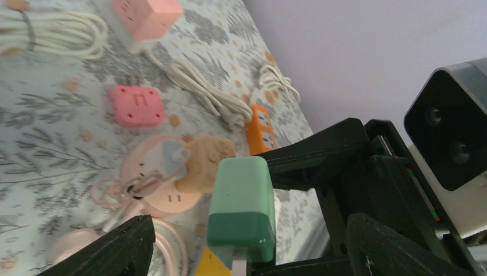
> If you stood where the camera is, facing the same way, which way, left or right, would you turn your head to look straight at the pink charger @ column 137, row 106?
Left
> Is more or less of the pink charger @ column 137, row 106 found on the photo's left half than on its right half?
More
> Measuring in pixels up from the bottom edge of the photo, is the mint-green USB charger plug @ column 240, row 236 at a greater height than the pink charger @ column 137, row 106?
No
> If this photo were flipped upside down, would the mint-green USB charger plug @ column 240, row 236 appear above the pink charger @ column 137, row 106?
Yes
